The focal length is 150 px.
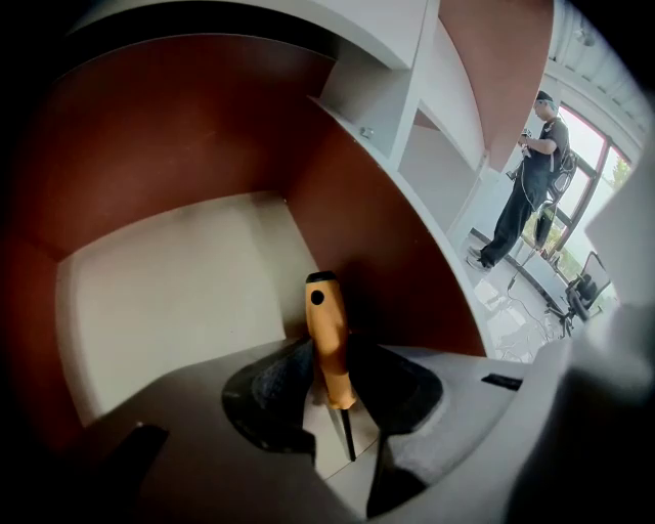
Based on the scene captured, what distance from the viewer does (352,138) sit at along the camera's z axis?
0.072 m

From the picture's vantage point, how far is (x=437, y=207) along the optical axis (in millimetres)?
470

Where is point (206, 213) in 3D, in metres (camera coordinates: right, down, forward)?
(-0.113, -0.043, 0.117)

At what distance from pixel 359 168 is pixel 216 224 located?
0.408ft

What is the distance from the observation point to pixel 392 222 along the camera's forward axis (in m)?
0.070

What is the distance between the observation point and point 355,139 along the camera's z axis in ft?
0.234

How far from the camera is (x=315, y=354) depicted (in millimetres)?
96

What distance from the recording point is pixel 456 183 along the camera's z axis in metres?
0.389

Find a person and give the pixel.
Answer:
[522, 194]

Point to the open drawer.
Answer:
(171,302)

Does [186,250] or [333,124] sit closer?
[333,124]

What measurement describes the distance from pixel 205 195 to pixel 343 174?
132mm

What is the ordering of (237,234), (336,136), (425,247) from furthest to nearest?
1. (237,234)
2. (336,136)
3. (425,247)

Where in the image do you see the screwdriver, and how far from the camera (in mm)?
(331,348), 94 mm

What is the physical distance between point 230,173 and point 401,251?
0.151m

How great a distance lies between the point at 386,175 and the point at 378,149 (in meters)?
0.025

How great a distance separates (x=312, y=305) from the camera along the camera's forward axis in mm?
95

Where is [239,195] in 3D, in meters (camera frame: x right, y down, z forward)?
(-0.090, -0.064, 0.137)

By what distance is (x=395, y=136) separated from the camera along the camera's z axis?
6.6 cm

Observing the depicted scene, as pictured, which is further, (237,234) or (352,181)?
(237,234)
